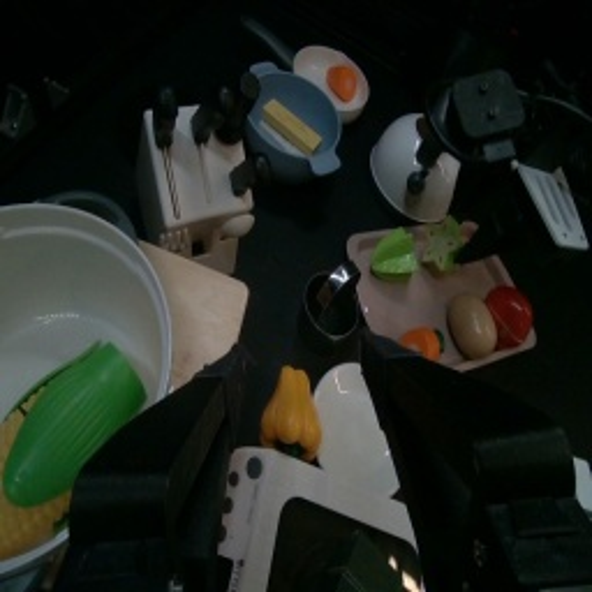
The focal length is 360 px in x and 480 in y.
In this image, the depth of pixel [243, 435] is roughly 359 mm.
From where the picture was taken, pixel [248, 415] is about 369 mm away.
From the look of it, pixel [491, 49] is 572 mm from the camera.
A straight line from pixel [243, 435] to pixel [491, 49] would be 581 mm long.
